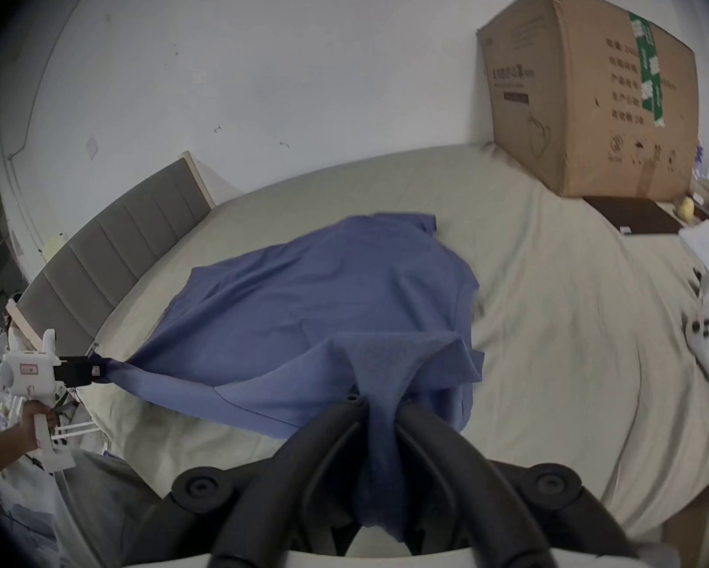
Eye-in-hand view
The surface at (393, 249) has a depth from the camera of 14.1 inches.
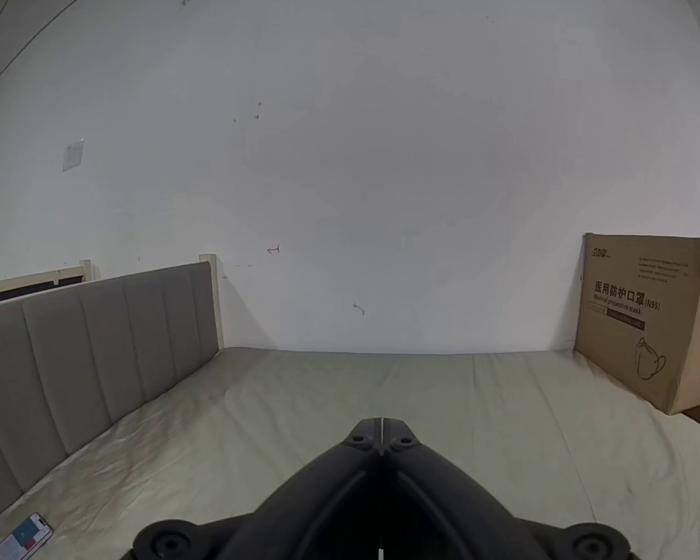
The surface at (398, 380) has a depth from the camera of 35.4 inches.
